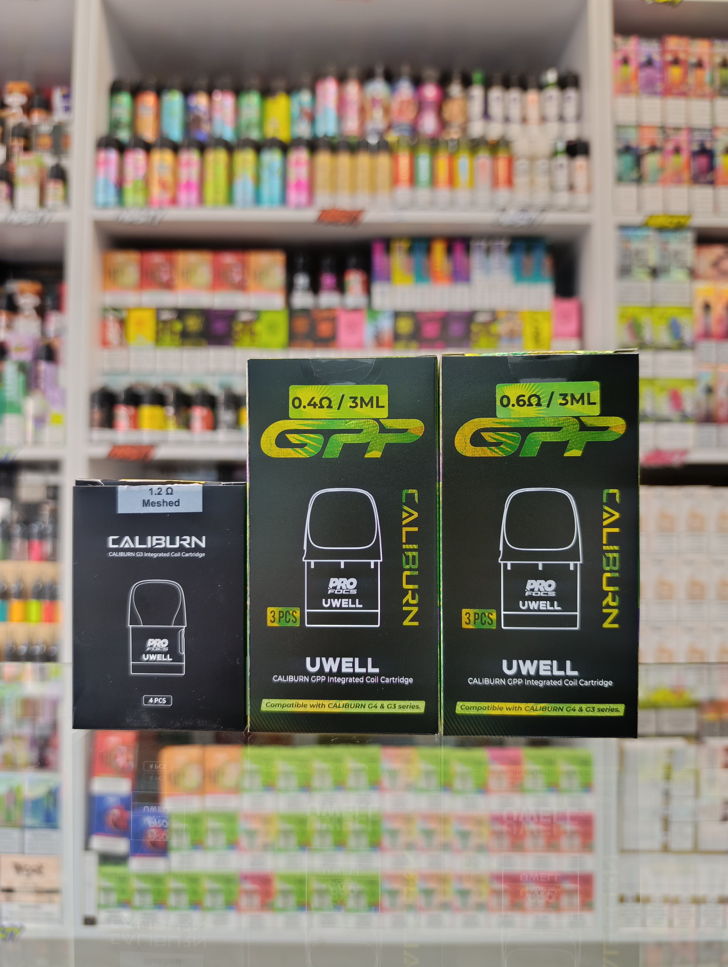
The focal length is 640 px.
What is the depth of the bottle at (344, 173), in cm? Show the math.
Edge pixels: (344, 138), (344, 208)
Real size ~ 10.9 cm
Size in pixels = 208 - 138 = 70 px
Depth = focal length * real size / size in pixels = 640 * 10.9 / 70 = 99.7 cm
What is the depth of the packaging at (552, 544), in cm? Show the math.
Edge pixels: (540, 354), (540, 735)
Real size ~ 13.6 cm
Size in pixels = 735 - 354 = 381 px
Depth = focal length * real size / size in pixels = 640 * 13.6 / 381 = 22.8 cm
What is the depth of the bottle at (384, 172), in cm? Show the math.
Edge pixels: (382, 135), (382, 209)
Real size ~ 10.9 cm
Size in pixels = 209 - 135 = 74 px
Depth = focal length * real size / size in pixels = 640 * 10.9 / 74 = 94.3 cm
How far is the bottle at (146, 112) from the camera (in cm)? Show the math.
Edge pixels: (149, 80), (149, 143)
Real size ~ 9.4 cm
Size in pixels = 143 - 80 = 63 px
Depth = focal length * real size / size in pixels = 640 * 9.4 / 63 = 95.5 cm
